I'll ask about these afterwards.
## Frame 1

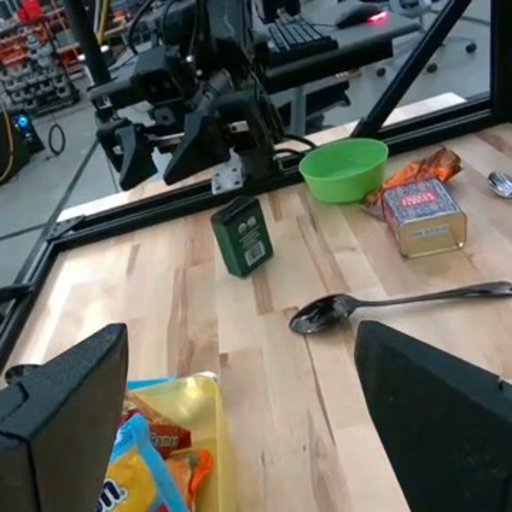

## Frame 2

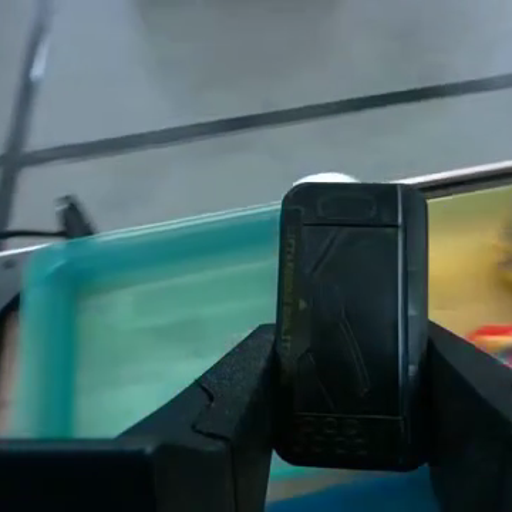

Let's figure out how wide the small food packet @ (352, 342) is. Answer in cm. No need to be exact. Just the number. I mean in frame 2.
3
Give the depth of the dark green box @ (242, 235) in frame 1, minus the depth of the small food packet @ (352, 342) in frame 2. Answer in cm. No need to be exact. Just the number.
45
